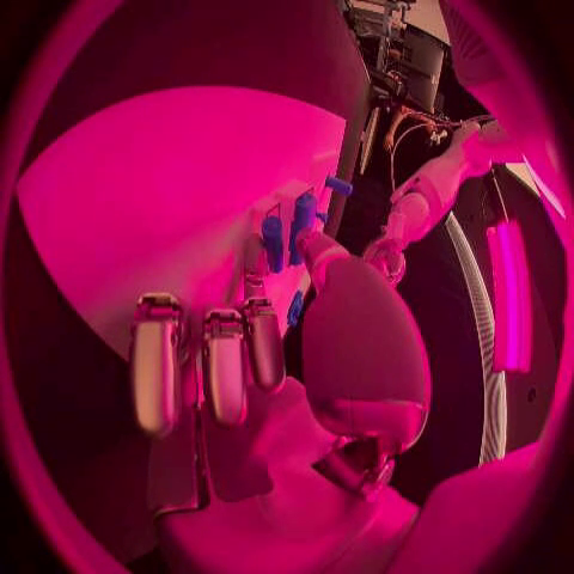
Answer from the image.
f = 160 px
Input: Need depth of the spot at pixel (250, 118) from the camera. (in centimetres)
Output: That's 7.3 centimetres.
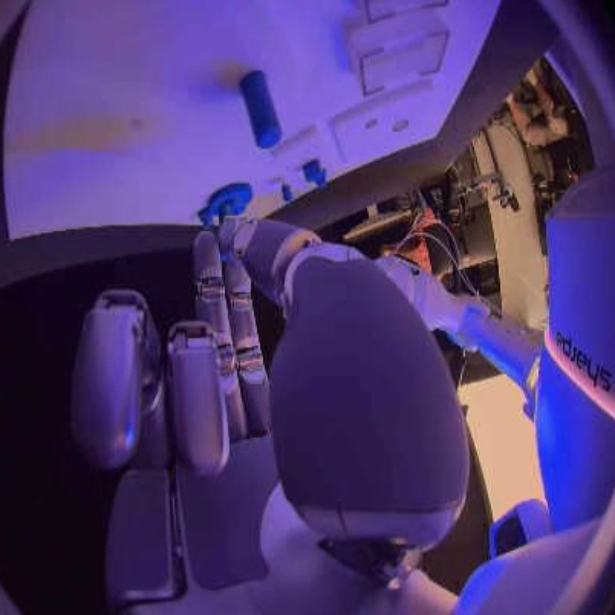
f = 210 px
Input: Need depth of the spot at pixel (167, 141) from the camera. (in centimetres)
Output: That's 10.9 centimetres.
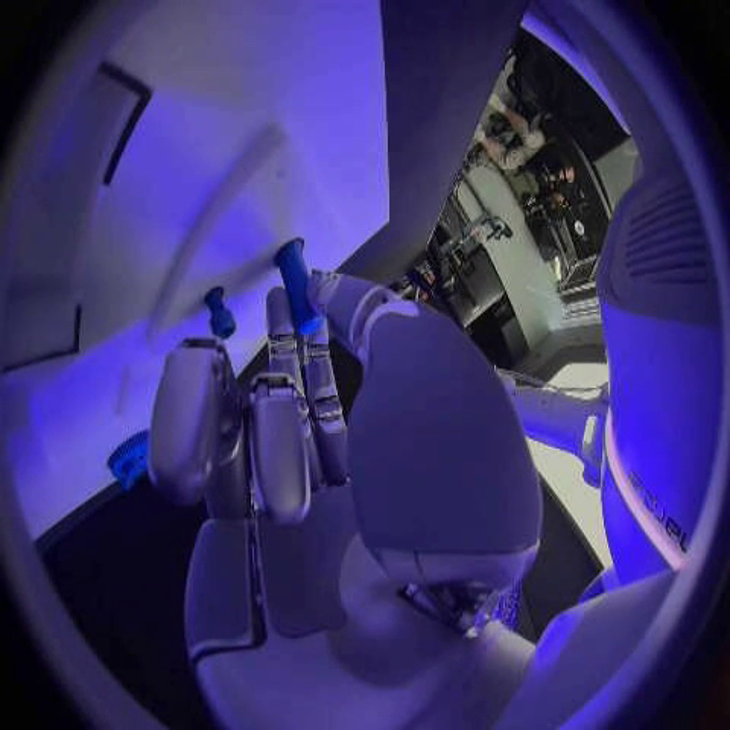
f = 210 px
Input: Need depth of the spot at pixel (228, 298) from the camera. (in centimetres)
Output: That's 11.0 centimetres.
